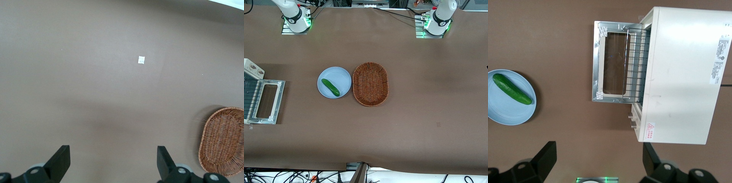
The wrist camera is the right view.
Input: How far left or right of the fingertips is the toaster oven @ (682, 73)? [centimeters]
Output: 19.0 cm to the right, roughly.
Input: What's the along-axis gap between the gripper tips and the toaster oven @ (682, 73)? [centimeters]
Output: Still 23.2 cm.
